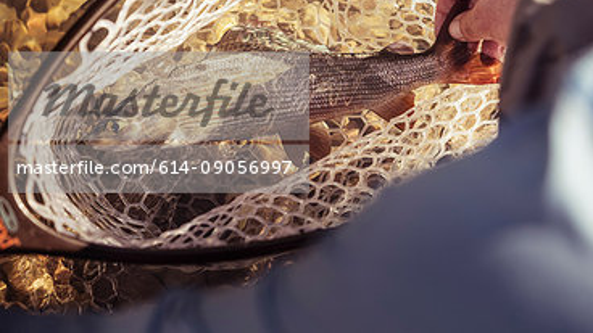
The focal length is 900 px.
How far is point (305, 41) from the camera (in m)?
0.981
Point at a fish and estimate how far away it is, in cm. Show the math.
Position in the image: (323, 94)
Opposite edges: (71, 129), (497, 61)
Size in pixels = √((497 - 71)² + (129 - 61)²) = 431 px
Real size ≈ 44.7 cm
Distance = focal length × real size / size in pixels = 900 × 44.7 / 431 = 93.3 cm
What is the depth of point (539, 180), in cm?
42.7
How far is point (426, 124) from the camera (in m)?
0.933
